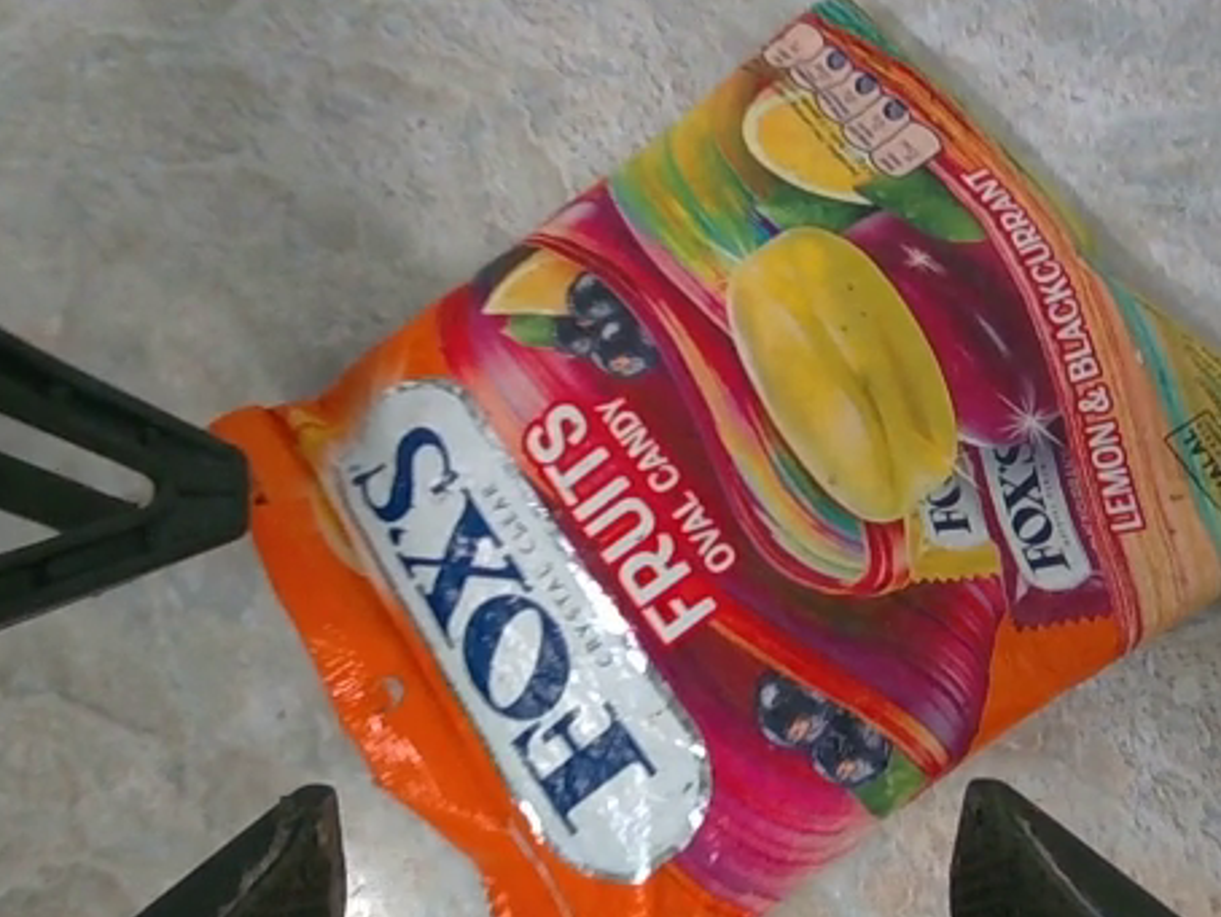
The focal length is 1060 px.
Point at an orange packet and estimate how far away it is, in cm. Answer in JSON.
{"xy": [751, 536], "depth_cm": 17.7}
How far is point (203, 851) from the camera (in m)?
0.213
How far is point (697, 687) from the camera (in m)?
0.173
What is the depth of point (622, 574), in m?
0.176
